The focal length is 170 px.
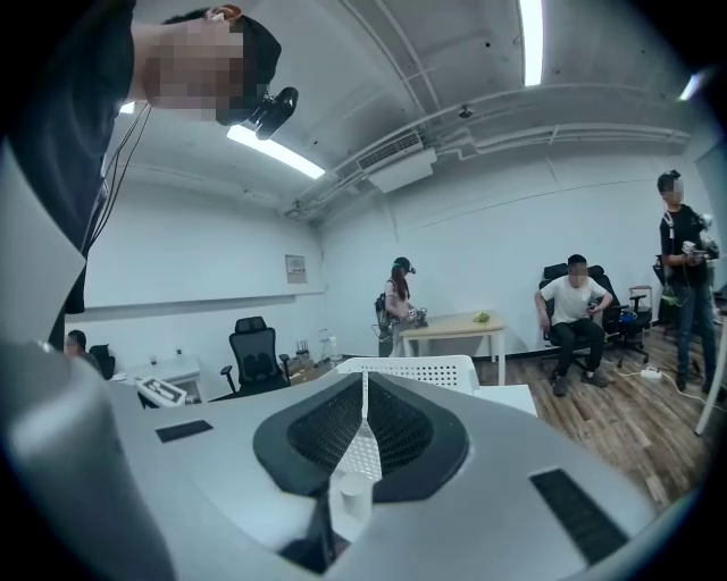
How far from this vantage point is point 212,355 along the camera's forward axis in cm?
182.4

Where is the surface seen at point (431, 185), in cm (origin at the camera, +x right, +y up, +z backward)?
(106.6, 167.3, -241.6)

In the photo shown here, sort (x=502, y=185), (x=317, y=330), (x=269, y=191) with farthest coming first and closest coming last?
1. (x=317, y=330)
2. (x=269, y=191)
3. (x=502, y=185)

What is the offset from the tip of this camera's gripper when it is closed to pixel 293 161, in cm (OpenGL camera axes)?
(-81.8, 155.0, -155.1)

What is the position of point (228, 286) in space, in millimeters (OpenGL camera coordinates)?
(-1980, 48, -2145)

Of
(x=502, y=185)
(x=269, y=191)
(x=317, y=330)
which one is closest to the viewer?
(x=502, y=185)

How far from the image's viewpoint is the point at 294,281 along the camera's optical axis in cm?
312.7

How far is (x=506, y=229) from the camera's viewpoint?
74.26 inches

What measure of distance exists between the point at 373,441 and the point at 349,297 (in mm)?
3110

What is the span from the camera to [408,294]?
2086 mm

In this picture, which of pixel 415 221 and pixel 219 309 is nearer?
pixel 219 309

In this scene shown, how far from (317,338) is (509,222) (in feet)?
12.518

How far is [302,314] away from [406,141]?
3.230m

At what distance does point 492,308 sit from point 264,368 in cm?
295.4

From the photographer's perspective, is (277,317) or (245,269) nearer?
(245,269)

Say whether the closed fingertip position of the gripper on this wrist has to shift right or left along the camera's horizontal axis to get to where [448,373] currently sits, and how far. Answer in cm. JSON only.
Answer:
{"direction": "right", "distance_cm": 23.0}

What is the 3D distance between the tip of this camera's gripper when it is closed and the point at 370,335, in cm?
311.8

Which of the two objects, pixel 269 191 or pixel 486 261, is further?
pixel 269 191

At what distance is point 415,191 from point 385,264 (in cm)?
134.2

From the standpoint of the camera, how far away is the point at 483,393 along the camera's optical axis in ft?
1.652

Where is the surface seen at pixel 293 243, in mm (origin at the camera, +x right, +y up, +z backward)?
(-1396, 918, -3203)

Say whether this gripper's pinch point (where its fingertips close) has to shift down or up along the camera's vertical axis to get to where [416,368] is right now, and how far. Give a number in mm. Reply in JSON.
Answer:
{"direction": "down", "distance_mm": 165}

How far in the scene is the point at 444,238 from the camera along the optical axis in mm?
2367

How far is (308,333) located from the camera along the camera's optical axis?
323.2 cm

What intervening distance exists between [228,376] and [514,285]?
3.386 metres

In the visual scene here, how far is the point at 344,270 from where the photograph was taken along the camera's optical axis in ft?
11.127

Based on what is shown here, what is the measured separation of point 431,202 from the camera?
8.009ft
